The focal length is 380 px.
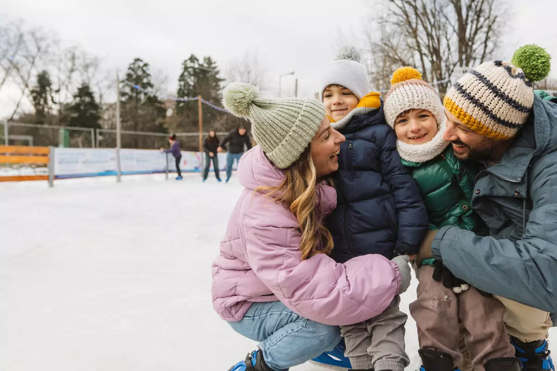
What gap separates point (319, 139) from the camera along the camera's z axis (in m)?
1.37

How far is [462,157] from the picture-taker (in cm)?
131

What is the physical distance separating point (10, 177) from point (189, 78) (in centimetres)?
3099

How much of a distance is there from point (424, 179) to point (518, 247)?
41 centimetres

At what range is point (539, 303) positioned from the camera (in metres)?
1.03

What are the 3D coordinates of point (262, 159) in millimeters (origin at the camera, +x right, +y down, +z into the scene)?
(-59, -93, 1359)

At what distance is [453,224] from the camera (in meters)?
1.40

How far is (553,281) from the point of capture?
991mm

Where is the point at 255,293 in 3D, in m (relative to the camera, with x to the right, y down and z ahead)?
(-0.08, 0.40, 1.39)

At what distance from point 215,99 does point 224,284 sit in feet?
105

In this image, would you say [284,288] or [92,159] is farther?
[92,159]

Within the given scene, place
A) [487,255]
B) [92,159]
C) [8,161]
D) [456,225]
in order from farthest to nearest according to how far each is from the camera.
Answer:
[92,159]
[8,161]
[456,225]
[487,255]

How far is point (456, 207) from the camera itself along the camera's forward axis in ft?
4.61

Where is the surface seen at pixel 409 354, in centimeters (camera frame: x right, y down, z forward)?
(64, 82, 184)

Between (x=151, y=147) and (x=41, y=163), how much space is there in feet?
29.6

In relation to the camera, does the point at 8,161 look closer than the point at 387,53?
Yes

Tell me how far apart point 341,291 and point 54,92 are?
29.9m

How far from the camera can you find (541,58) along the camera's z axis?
1222mm

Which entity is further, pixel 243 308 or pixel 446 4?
pixel 446 4

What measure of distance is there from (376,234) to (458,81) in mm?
591

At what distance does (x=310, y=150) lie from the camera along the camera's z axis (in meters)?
1.37

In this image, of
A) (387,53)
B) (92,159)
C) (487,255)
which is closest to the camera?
(487,255)

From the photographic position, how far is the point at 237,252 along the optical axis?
139 centimetres
